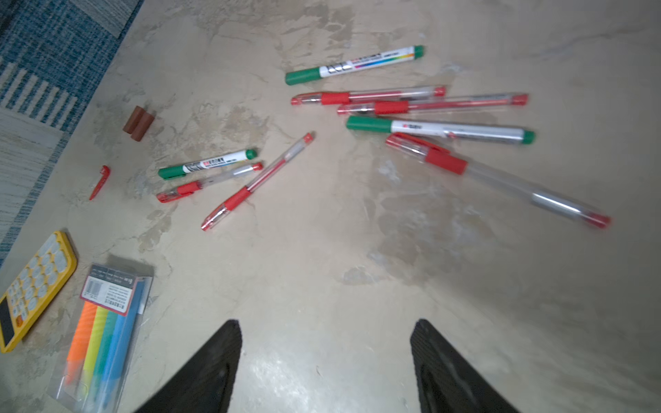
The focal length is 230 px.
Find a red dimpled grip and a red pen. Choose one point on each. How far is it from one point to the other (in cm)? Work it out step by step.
Red dimpled grip: pixel (329, 98), depth ≈ 23.4 cm
Red pen: pixel (430, 154), depth ≈ 18.6 cm
Difference across the image ≈ 10.1 cm
Depth difference = 23.4 - 18.6 = 4.8 cm
Total distance = sqrt(difference across the image^2 + depth difference^2) = sqrt(10.1^2 + 4.8^2) = 11.2 cm
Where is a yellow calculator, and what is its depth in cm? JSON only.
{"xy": [53, 261], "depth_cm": 32.9}
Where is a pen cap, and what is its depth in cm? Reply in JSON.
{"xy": [306, 75], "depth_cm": 25.0}
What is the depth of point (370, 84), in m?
0.232
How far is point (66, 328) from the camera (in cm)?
30.2
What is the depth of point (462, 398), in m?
0.062
